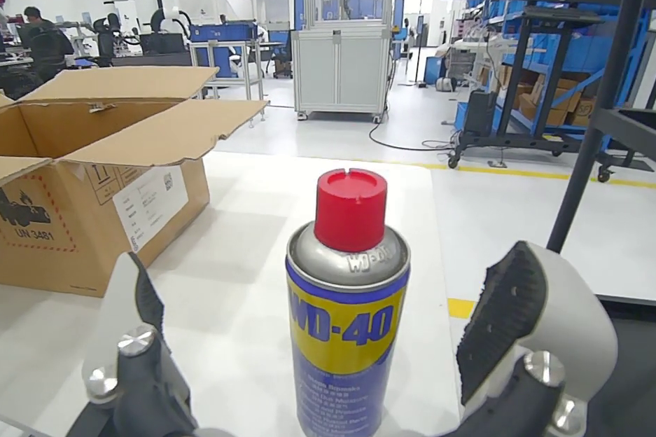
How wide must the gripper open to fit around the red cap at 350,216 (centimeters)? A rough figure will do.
~3 cm
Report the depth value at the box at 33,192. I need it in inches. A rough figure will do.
~11 in
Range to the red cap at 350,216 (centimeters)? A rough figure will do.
~15 cm
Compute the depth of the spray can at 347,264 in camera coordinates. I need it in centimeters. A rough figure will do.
~16 cm
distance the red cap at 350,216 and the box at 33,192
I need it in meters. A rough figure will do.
~0.31 m
